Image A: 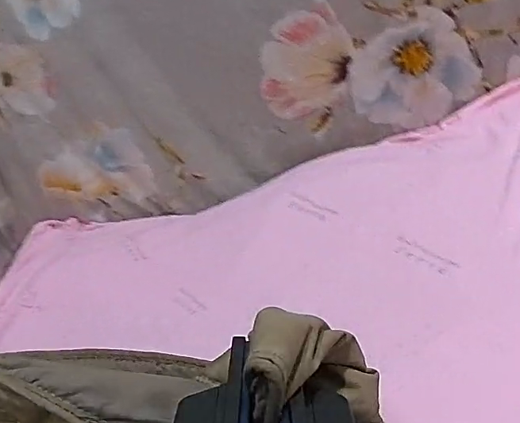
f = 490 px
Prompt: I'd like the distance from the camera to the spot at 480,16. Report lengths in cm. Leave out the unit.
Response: 68.4

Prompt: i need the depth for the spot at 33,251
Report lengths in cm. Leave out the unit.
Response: 98.7

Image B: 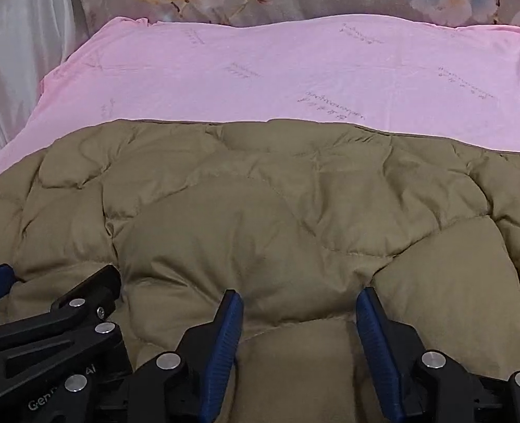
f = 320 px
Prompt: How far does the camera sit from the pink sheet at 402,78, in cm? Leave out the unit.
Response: 38.9

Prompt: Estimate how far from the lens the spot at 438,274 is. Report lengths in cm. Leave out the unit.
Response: 10.2

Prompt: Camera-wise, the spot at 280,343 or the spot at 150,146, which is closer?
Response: spot at 280,343

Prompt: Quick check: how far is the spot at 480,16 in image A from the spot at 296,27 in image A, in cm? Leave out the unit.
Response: 29.8

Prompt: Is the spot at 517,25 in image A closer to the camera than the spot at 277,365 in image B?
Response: No

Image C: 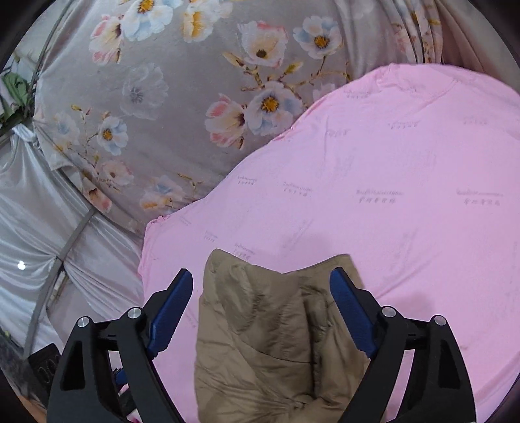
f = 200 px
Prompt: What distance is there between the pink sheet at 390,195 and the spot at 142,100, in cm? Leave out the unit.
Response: 79.6

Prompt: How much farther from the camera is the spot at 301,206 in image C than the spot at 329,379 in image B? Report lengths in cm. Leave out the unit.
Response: 38.5

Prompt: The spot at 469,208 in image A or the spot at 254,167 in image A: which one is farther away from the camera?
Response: spot at 254,167 in image A

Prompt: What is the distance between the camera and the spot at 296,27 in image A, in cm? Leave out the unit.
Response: 74.8

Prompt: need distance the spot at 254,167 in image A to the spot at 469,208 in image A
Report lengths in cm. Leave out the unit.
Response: 44.1

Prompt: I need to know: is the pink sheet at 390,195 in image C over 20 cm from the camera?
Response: Yes

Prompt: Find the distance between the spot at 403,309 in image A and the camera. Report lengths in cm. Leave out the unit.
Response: 49.9

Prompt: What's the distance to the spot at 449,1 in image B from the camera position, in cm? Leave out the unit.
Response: 51.7

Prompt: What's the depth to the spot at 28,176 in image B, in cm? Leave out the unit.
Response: 20.9

